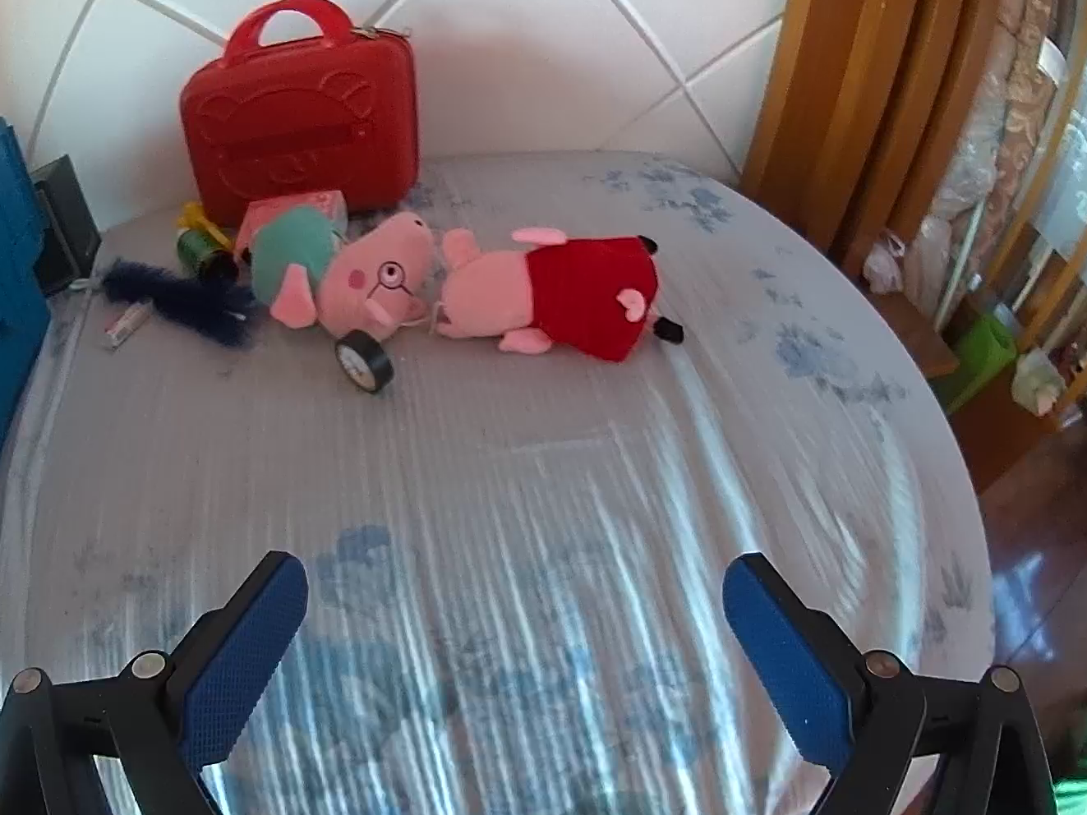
* **the red dress at x=578, y=278 span across:** 100mm
